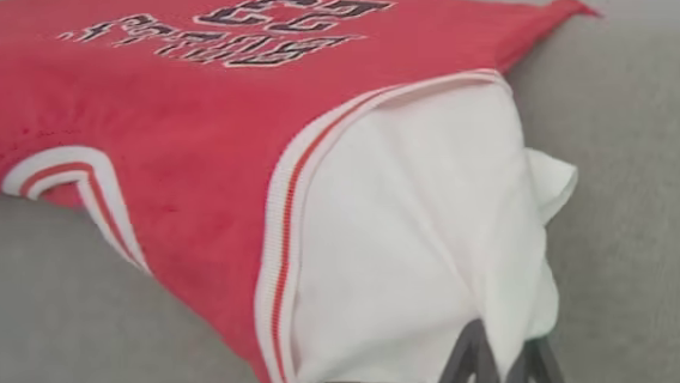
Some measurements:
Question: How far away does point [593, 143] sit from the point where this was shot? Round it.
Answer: I'd estimate 25 centimetres.

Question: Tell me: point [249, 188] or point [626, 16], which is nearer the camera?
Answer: That's point [249, 188].

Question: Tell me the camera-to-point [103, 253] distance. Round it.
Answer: Looks like 30 centimetres.

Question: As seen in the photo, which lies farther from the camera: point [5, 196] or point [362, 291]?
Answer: Point [5, 196] is deeper.

